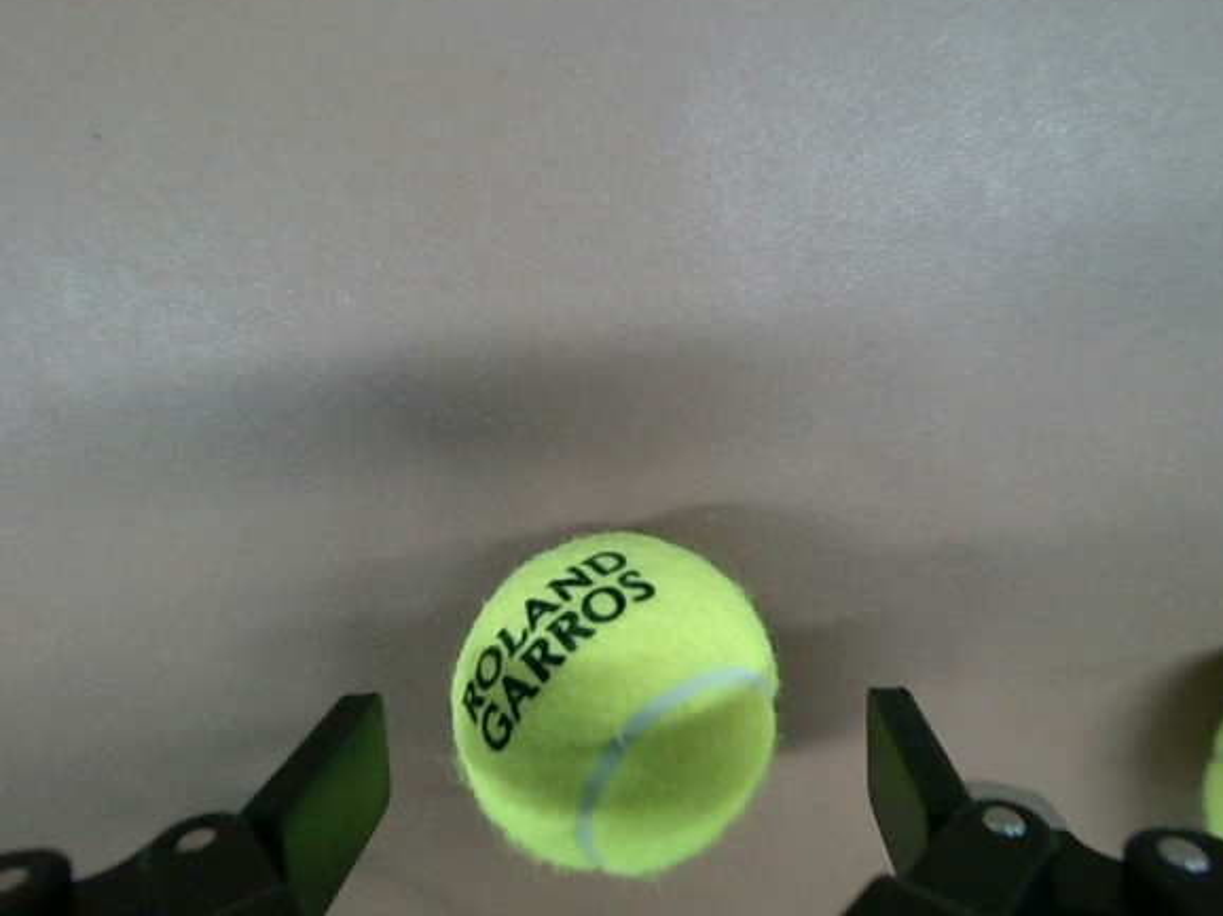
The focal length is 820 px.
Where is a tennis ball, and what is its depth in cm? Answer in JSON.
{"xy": [614, 678], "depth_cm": 14.3}
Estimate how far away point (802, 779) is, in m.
0.207
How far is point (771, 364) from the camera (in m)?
0.193
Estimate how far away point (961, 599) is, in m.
0.199
